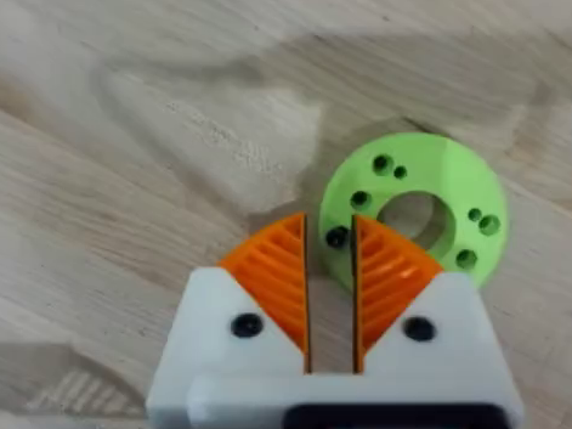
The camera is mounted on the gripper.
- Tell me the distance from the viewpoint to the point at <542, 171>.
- 21.2 centimeters, roughly.
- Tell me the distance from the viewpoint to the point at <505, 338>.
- 23.3 centimeters, roughly.
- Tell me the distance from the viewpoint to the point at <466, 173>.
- 19.5 centimeters, roughly.
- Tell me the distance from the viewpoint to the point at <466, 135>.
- 21.1 centimeters, roughly.
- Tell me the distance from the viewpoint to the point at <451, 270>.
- 20.5 centimeters, roughly.
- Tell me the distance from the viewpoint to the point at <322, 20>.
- 20.4 centimeters, roughly.
